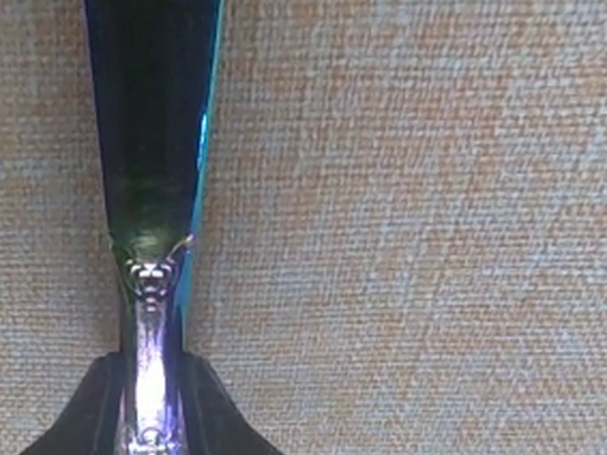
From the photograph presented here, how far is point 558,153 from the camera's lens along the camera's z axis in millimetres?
139

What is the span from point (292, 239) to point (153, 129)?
3.4 centimetres

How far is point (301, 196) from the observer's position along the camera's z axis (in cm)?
13.8

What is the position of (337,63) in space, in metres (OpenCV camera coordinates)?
(0.005, -0.024, 0.127)

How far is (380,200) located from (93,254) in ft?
0.159

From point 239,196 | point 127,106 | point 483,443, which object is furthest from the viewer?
point 483,443

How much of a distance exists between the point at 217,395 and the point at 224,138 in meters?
0.040

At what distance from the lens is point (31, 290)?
0.143 meters

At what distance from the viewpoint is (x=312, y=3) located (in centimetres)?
12.2

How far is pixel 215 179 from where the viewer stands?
135 mm

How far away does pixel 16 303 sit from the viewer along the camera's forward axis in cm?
14.4

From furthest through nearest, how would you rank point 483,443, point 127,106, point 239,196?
point 483,443 > point 239,196 > point 127,106

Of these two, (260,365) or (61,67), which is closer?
(61,67)

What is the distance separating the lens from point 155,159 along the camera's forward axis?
121 millimetres

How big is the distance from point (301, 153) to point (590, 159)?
0.045 metres

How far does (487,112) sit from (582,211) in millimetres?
25

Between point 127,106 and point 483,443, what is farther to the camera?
point 483,443

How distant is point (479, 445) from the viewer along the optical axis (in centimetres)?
17.2

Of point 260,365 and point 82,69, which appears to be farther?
point 260,365

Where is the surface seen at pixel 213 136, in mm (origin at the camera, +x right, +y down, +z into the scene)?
(-14, -14, 131)

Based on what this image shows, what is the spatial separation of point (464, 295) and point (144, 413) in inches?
2.33

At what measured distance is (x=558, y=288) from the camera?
0.502 feet

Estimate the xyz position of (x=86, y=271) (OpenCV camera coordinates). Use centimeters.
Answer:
(-3.7, 0.8, 14.1)
